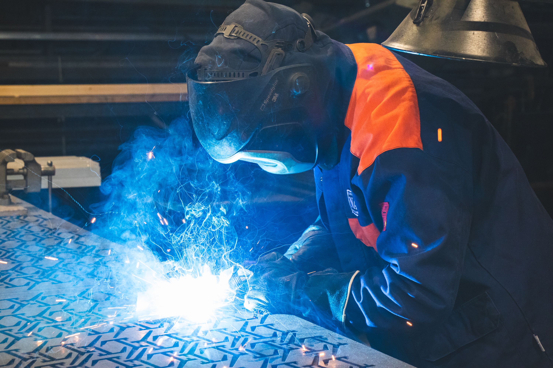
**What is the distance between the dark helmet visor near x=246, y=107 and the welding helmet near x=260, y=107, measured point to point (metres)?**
Measured point to point, the dark helmet visor near x=246, y=107 and the welding helmet near x=260, y=107 are 0.03 metres apart.

